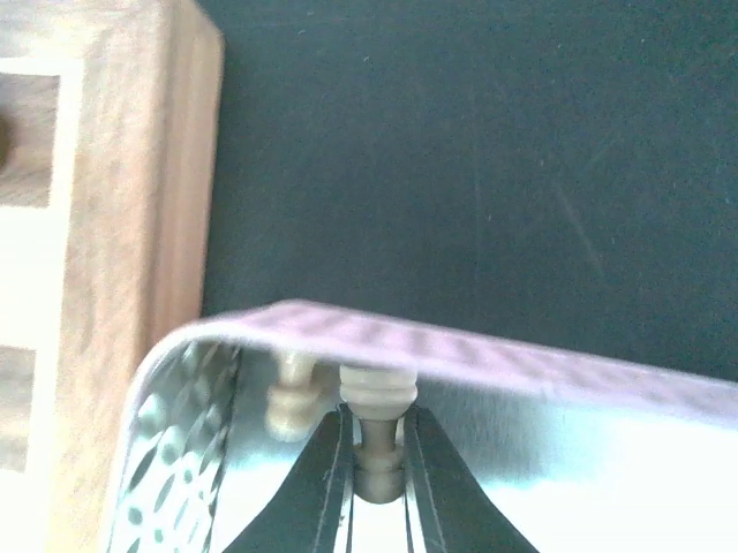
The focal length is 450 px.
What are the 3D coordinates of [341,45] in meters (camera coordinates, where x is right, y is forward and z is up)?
(-0.006, 0.113, 0.059)

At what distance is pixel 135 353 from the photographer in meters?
0.094

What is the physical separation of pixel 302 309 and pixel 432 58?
0.069m

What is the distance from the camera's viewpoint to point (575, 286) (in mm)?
107

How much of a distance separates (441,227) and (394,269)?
0.015 meters

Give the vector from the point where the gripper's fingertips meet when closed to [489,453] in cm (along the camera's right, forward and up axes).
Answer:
(2.7, 1.2, -0.9)

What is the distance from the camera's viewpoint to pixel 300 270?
0.376ft

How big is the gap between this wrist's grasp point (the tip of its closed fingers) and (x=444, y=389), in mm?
23

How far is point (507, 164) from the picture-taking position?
0.357 feet

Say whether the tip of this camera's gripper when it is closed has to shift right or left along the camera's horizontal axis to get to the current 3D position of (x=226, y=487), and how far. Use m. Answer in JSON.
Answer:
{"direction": "left", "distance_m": 0.038}

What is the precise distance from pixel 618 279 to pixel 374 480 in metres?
0.073

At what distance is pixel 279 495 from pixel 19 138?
9.5 cm

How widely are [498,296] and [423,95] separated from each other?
0.173 ft

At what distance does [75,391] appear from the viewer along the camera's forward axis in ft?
0.312

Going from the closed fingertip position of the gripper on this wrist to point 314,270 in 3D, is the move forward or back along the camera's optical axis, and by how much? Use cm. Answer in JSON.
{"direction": "forward", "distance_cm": 1.9}

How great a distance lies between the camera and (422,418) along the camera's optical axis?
0.084 m

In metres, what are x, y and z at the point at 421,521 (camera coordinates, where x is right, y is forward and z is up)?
(0.008, 0.064, -0.035)

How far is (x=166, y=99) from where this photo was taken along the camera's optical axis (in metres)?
0.096

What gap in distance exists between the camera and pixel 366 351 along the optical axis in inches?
3.27

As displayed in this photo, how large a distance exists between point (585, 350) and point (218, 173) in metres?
0.101

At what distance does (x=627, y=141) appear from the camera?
106 millimetres

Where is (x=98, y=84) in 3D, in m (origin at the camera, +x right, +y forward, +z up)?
(-0.057, 0.095, 0.041)
